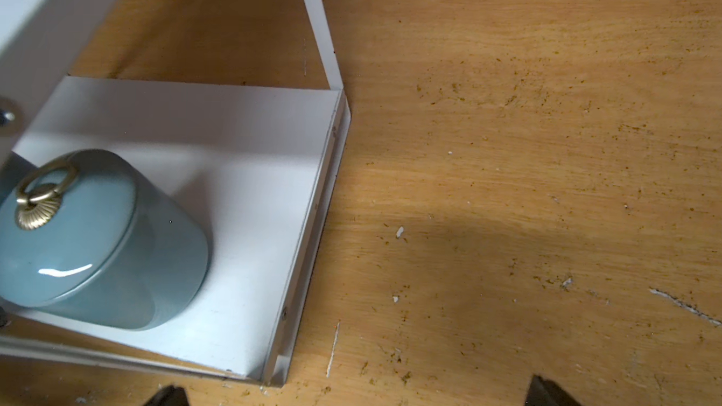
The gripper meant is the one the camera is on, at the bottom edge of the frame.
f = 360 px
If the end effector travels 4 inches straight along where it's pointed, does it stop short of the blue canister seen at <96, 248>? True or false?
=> False.
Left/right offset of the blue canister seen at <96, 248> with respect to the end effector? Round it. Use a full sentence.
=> The left/right displacement of the blue canister seen at <96, 248> relative to the tool tip is 4 inches left.
